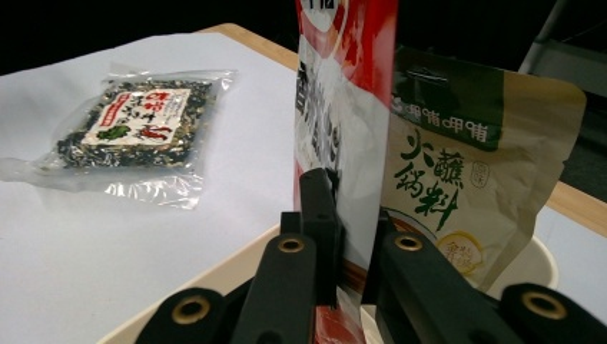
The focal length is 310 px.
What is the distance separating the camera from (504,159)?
14.8 cm

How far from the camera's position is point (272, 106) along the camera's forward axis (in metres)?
0.428

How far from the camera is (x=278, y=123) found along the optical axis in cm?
40.2

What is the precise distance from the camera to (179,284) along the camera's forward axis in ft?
0.813

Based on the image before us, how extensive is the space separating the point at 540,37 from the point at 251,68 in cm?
136.0

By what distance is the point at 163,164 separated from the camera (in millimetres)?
328

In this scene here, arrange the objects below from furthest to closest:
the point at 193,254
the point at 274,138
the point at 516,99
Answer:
1. the point at 274,138
2. the point at 193,254
3. the point at 516,99

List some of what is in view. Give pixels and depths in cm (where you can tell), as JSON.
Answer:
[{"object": "red snack packet", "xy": [337, 92]}, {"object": "white tub", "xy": [236, 261], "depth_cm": 21.1}]

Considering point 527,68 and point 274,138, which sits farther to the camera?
point 527,68

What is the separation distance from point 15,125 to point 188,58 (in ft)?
0.856

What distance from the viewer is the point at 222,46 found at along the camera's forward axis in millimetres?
571

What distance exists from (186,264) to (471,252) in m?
0.214

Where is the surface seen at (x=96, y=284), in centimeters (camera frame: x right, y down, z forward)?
(-16.6, 9.0, 24.8)

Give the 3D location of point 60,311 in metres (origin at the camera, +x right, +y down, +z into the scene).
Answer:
(-0.182, 0.105, 0.233)

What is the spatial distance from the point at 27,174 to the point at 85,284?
17.7 centimetres

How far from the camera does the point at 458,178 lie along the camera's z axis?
17.7 cm

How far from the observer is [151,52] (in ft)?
1.812

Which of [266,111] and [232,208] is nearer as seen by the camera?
[232,208]
